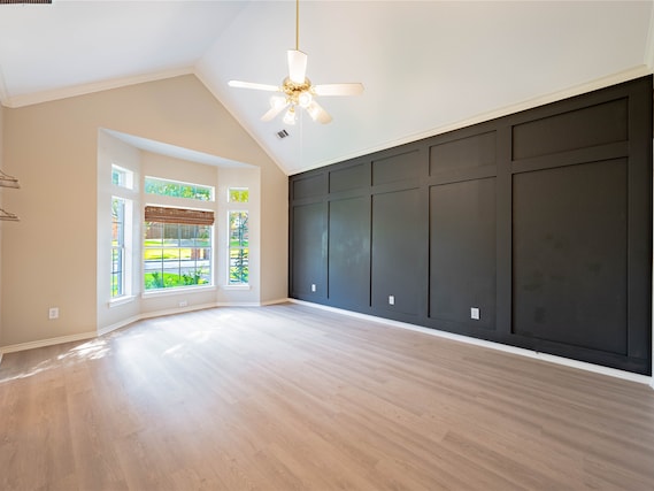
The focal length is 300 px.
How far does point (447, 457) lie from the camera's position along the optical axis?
5.88 feet

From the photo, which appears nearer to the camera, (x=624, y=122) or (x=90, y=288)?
(x=624, y=122)

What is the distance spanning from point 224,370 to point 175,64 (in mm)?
4474

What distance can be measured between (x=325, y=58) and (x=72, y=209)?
3.82 m

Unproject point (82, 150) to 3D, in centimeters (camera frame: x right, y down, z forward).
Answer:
(-325, -126, 379)

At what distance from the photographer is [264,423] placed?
6.78 ft

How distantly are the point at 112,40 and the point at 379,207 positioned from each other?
4018 mm

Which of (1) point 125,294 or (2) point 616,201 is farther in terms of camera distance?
(1) point 125,294

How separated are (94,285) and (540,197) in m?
5.64

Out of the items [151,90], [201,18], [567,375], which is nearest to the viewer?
[567,375]

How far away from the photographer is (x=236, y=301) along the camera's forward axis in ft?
19.5

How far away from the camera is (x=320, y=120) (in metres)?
3.29

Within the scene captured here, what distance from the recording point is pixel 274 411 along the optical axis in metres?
2.23

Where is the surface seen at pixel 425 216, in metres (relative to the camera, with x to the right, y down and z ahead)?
(1.40, -0.41, 4.35)

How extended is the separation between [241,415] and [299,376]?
76 cm

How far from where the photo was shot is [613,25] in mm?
2671

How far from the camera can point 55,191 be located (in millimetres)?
3593

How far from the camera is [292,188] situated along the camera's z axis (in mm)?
6423

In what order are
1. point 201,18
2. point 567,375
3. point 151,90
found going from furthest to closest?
point 151,90, point 201,18, point 567,375

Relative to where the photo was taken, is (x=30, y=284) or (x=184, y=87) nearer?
(x=30, y=284)

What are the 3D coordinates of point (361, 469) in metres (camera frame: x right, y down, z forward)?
(0.19, 1.24, 1.66)

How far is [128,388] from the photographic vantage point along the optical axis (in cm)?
251

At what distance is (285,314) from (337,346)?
1.82 m
